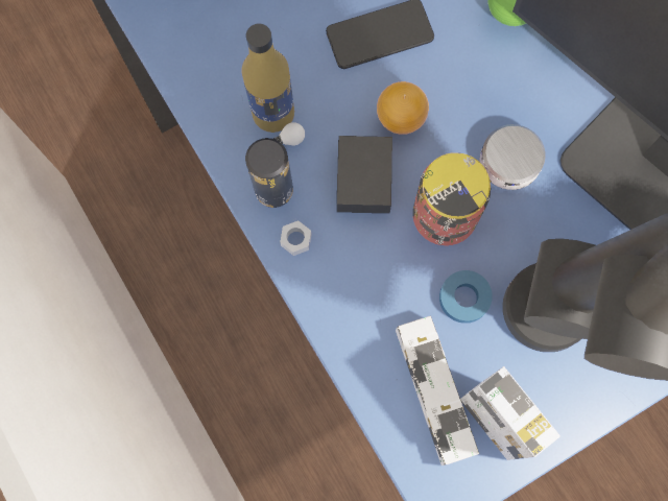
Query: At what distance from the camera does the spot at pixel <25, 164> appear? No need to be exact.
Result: It's 1.64 m away.
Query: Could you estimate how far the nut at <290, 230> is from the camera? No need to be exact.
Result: It's about 1.23 m away.
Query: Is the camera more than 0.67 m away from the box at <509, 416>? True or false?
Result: true
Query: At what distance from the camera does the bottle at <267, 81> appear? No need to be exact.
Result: 1.13 m, roughly.
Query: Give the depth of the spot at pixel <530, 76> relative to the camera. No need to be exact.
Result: Estimated at 1.30 m.
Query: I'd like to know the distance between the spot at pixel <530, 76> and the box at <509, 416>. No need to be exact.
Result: Just about 0.52 m.
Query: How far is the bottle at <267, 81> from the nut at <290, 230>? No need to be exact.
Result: About 0.21 m.
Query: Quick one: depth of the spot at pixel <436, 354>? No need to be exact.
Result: I'd say 1.17 m.
